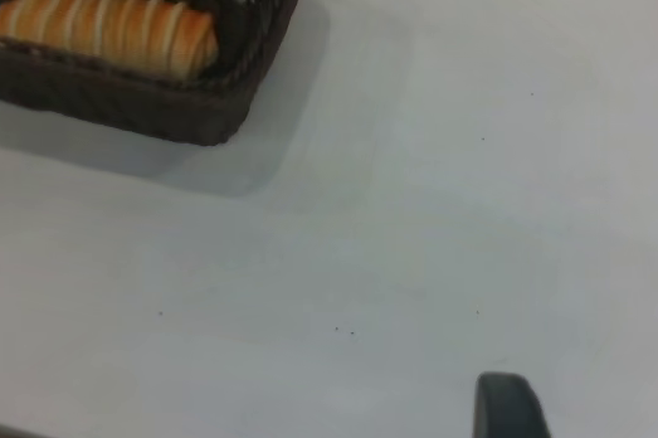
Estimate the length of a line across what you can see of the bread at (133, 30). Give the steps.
Actual span ≈ 14.5 cm
Edges: (12, 0), (217, 51)
Span in the image = √((217 - 12)² + (51 - 0)²) = 211 px
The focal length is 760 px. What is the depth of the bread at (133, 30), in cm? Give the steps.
Distance from the camera = focal length · actual span / span in the image = 760 · 14.5 / 211 = 52.2 cm
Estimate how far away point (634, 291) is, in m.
0.481
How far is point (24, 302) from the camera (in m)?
0.470
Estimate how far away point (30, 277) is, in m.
0.479
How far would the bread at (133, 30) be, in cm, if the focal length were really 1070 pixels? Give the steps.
Distance from the camera = focal length · actual span / span in the image = 1070 · 14.5 / 211 = 73.5 cm
